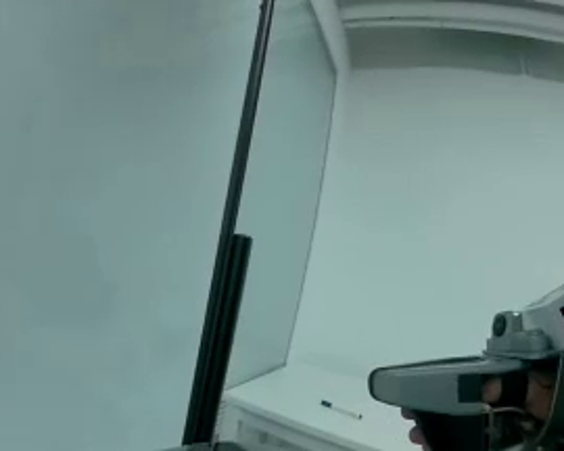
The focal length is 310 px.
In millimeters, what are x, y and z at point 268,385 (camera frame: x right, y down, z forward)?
(-31, 581, 1062)

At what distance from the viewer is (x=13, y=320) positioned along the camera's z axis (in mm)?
100

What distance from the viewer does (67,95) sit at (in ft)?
0.411

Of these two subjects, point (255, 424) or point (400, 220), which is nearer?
point (255, 424)

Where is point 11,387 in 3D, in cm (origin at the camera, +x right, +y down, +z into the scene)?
(-12.0, 6.9, 9.5)

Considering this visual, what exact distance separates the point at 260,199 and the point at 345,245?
75.4 centimetres

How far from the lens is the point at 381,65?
1934 millimetres

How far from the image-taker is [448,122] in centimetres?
174.4

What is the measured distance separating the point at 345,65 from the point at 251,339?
1.692 metres

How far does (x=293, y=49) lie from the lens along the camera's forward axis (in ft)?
3.982

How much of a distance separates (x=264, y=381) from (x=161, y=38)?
45.94 inches

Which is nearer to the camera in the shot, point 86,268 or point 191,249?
point 86,268

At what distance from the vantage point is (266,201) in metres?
1.074

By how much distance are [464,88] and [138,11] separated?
2096mm

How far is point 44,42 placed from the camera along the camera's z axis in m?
0.111

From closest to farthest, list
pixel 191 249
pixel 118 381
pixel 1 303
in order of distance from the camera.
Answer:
pixel 1 303 → pixel 118 381 → pixel 191 249

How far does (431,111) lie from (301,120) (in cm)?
89.1

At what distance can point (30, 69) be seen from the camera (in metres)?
0.105

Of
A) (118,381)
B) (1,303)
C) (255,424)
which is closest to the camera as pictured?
(1,303)

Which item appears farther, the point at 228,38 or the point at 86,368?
the point at 228,38

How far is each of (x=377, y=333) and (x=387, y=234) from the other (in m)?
0.488

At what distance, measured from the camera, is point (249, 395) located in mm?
908

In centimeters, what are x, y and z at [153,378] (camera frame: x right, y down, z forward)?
(-9.0, 10.9, 19.3)
